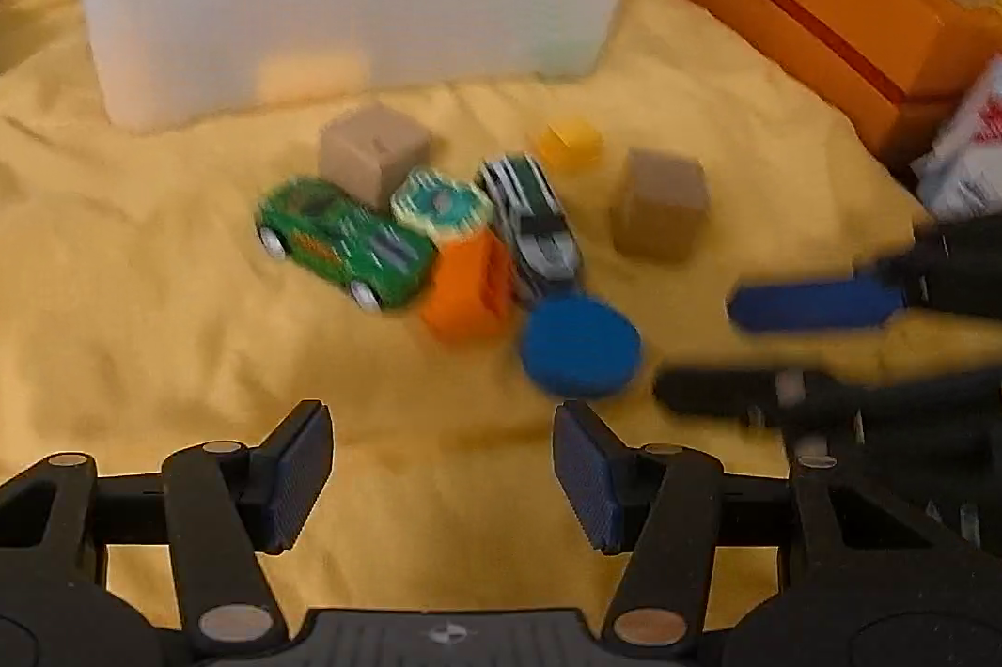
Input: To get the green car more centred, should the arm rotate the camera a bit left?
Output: yes
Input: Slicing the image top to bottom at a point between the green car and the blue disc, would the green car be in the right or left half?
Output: left
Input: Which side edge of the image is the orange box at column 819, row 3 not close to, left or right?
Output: left
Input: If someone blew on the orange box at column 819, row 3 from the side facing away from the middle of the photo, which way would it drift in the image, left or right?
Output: left
